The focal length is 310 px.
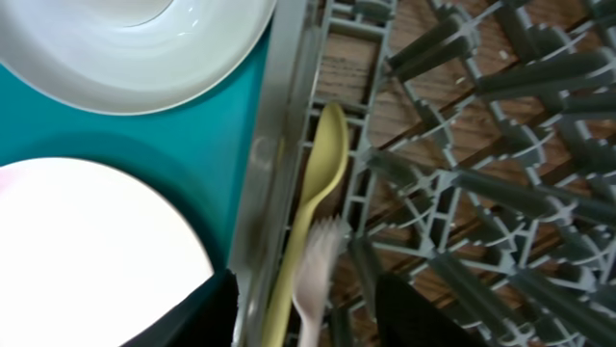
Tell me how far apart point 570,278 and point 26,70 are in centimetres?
35.4

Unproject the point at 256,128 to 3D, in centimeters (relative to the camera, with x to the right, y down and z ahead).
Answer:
(-1.6, -1.4, 10.3)

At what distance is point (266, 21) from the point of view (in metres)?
0.18

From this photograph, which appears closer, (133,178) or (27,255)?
(133,178)

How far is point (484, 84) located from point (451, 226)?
89mm

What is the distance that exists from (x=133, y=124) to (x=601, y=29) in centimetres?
28.9

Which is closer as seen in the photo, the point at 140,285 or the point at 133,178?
the point at 133,178

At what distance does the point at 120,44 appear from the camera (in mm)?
190

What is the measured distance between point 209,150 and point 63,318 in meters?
0.16

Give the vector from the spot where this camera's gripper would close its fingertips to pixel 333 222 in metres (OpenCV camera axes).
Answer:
(0.018, -0.004, 0.097)

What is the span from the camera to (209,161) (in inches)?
7.88

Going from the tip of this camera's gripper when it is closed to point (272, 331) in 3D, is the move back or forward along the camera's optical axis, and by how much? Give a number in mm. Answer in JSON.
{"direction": "forward", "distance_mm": 79}

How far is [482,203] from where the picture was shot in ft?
0.64

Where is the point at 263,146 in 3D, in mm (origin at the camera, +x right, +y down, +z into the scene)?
(-14, -9, 103)

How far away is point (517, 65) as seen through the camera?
192 mm

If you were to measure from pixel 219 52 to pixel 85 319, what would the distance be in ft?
0.67

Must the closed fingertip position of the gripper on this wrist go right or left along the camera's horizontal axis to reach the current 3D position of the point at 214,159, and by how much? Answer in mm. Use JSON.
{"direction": "left", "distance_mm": 58}

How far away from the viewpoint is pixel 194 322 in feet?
0.21

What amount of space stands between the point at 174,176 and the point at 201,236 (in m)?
0.04

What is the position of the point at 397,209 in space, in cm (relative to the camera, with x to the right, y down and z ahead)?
(5.8, 2.3, 19.5)

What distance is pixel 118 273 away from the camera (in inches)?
8.24

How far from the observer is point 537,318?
0.20 metres

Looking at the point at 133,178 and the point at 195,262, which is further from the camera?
the point at 195,262

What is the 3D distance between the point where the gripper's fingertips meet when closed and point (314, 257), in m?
0.09

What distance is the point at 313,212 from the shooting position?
193 millimetres
